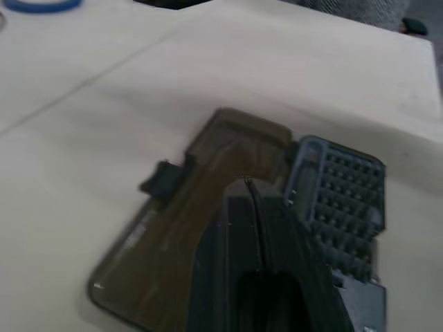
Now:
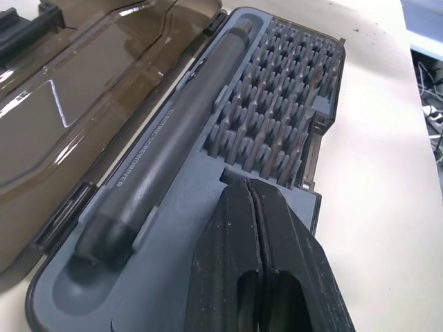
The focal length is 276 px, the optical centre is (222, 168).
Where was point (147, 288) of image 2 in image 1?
out of view
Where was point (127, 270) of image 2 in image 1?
out of view
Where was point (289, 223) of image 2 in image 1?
on the gripper
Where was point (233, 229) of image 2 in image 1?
on the gripper
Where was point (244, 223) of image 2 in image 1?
on the gripper
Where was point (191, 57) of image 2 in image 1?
[283, 182]
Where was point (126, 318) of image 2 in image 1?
out of view
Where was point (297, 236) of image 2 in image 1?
on the gripper
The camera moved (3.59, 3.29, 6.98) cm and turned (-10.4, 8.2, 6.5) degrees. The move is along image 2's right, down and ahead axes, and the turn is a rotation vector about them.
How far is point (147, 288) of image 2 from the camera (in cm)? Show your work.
In image 1: out of view, so can't triangulate
Estimated depth ≈ 8.5 cm
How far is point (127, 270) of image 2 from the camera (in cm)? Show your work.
In image 1: out of view, so can't triangulate
Estimated depth ≈ 8.7 cm
